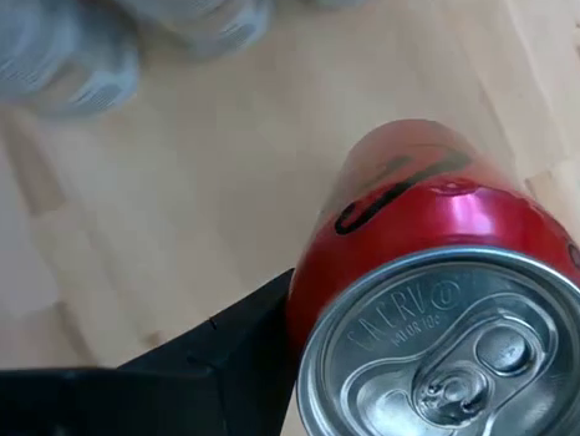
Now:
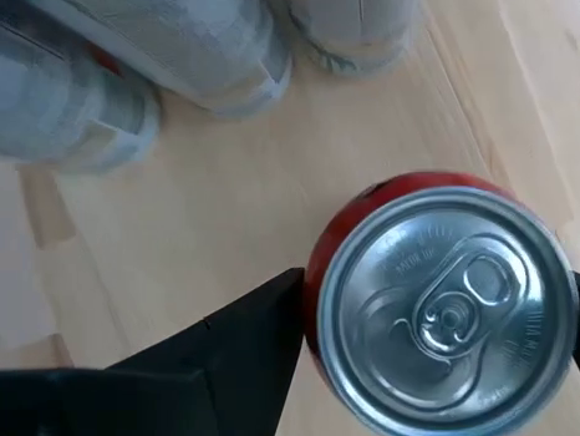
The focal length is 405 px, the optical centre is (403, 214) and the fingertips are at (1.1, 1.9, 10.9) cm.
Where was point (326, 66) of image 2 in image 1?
out of view
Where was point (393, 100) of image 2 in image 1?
[380, 32]
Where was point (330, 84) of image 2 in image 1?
[312, 12]
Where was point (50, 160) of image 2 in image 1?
[27, 103]
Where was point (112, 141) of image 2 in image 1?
[92, 80]
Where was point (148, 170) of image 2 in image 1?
[133, 112]
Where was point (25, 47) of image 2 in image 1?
out of view
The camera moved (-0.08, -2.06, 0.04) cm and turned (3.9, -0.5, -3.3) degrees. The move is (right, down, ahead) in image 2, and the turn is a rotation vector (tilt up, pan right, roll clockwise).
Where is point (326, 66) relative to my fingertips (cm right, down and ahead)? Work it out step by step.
Same point in image 1: out of view, so can't triangulate
Depth ~ 19.4 cm
Right of the camera = (x - centre x) * depth / focal length = (326 - 403) * 19.4 / 405 = -3.7 cm
Down from the camera = (y - centre y) * depth / focal length = (66 - 214) * 19.4 / 405 = -7.1 cm
From the fingertips = (right, down, depth) - fingertips = (-3.7, -7.1, 19.4) - (1.1, 1.9, 10.9) = (-4.8, -9.0, 8.5) cm
If I closed now, would that point be between the fingertips? no
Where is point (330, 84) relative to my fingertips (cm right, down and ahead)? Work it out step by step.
Same point in image 1: (312, 12)
Lens distortion: small
Corrected for the turn = (312, 12) rotated by (-3.9, 0.5, 3.3) degrees = (329, 41)
Shift in y = 41 - 84 = -43 px
Pixels from centre = 41 - 214 = -173 px
Depth = (focal length * move down - pixels from centre * move ahead) / shift = (405 * (-2.06) - (-173) * 0.04) / (-43) = (-834.3 - (-6.92)) / (-43) = -827.38 / (-43) = 19.2 cm
Right of the camera = (x - centre x) * depth / focal length = (330 - 403) * 19.2 / 405 = -3.5 cm
Down from the camera = (y - centre y) * depth / focal length = (84 - 214) * 19.2 / 405 = -6.2 cm
From the fingertips = (right, down, depth) - fingertips = (-3.5, -6.2, 19.2) - (1.1, 1.9, 10.9) = (-4.6, -8.1, 8.3) cm
If I closed now, would that point be between the fingertips? no
